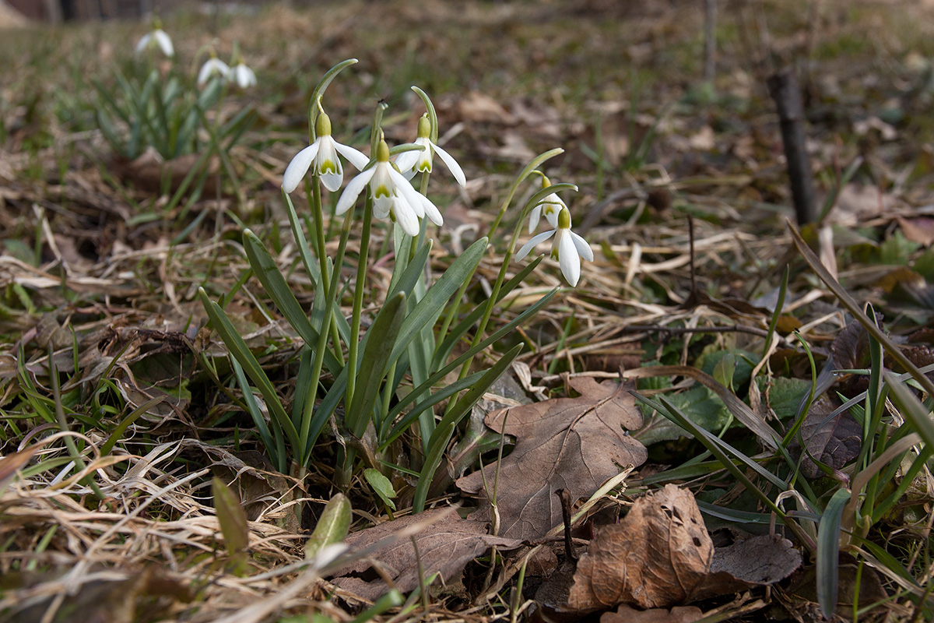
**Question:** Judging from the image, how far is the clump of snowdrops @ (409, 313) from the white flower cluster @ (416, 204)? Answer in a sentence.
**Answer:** The distance is about 0.061m.

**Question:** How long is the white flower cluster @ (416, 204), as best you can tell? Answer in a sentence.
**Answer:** It measures roughly 0.094m.

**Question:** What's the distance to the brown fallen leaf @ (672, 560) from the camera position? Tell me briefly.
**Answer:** 0.270m.

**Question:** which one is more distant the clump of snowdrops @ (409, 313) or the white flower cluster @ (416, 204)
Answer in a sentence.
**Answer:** That would be the clump of snowdrops.

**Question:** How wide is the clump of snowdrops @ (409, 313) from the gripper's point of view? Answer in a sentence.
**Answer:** I'd say 0.138m.

